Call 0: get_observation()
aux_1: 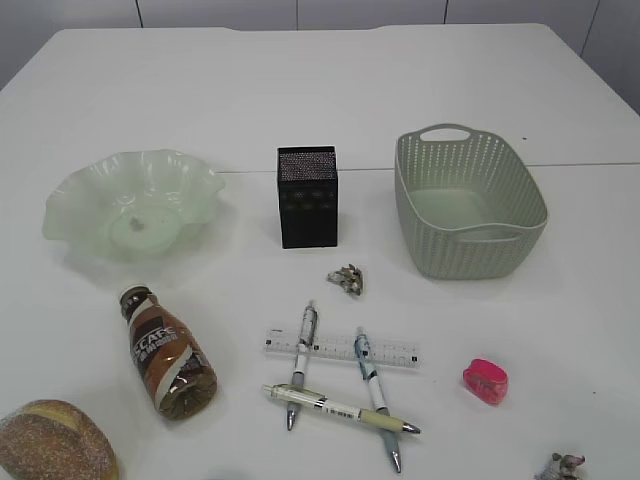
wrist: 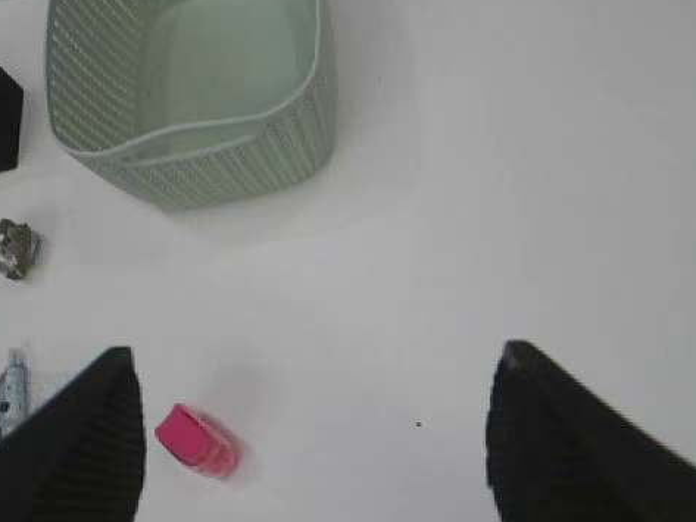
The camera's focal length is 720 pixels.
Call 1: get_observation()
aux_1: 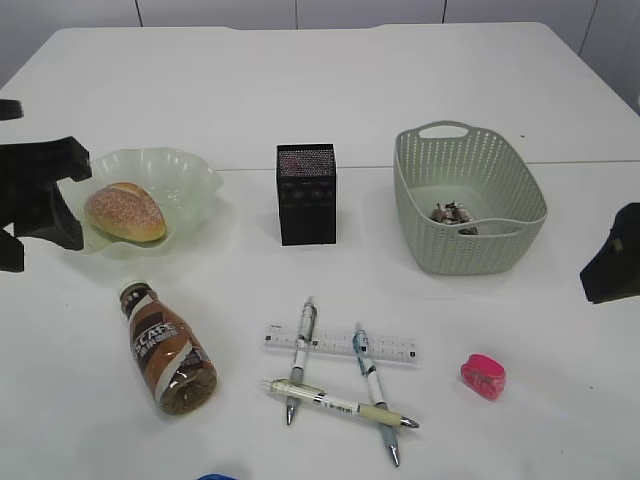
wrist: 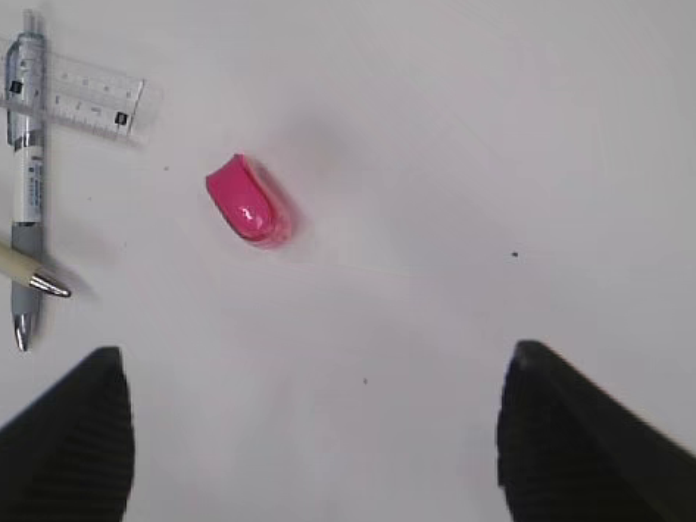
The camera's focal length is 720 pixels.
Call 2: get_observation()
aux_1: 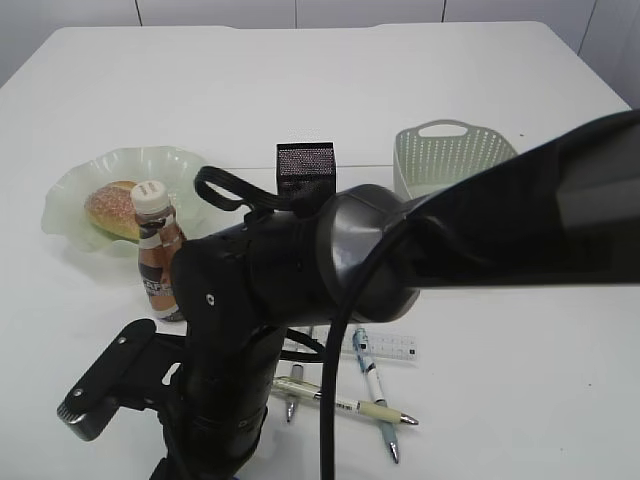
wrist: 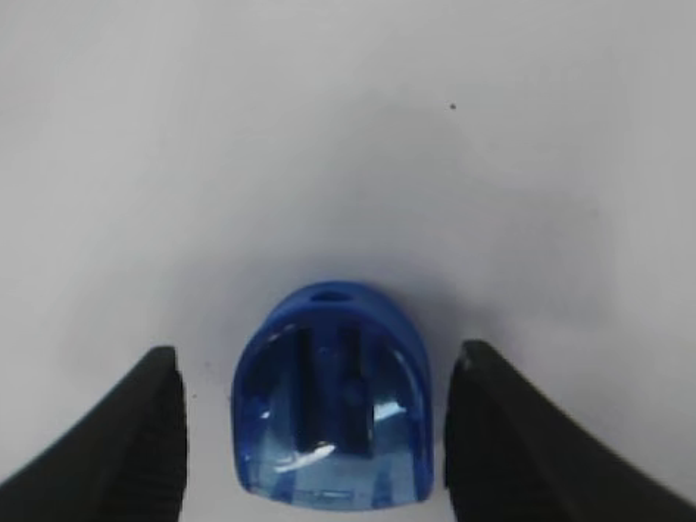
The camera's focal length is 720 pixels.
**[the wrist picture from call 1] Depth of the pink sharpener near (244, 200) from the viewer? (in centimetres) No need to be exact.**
27 centimetres.

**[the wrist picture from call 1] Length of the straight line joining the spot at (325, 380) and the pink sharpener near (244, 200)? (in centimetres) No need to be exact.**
9 centimetres or so.

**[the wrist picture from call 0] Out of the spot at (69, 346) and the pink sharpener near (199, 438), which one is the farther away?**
The spot at (69, 346) is further.

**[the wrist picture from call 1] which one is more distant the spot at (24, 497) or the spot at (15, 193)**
The spot at (15, 193), it's more distant.

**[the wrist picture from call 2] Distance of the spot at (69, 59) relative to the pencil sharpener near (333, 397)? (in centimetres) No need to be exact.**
It comes to 9 centimetres.

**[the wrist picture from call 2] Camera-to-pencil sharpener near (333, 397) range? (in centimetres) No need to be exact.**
I'd estimate 13 centimetres.

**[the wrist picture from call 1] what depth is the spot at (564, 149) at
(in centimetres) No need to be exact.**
It's about 30 centimetres away.

